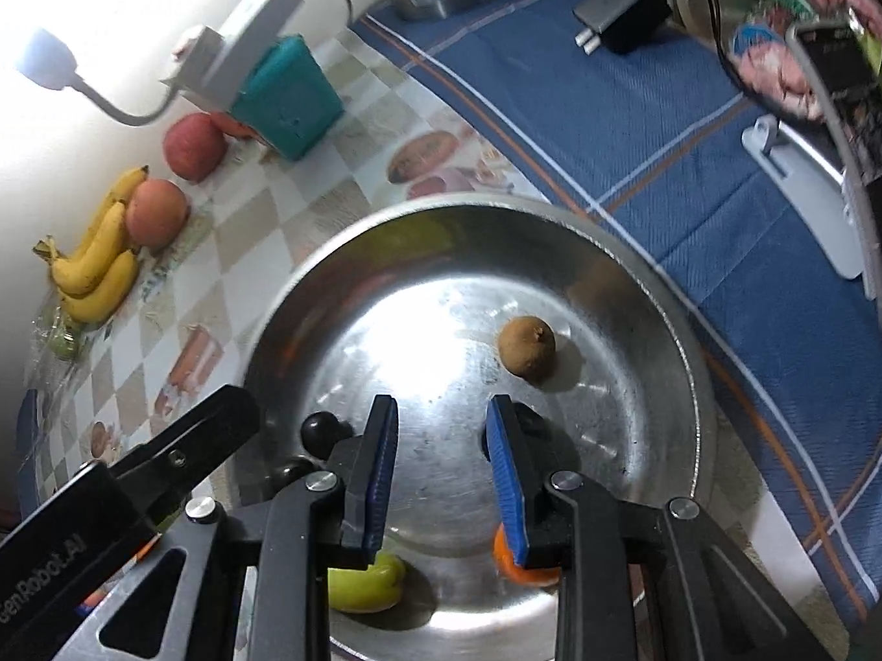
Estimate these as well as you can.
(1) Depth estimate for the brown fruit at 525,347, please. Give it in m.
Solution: approx. 0.164 meters
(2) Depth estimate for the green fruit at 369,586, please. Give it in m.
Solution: approx. 0.139 meters
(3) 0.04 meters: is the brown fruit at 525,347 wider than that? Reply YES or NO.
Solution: NO
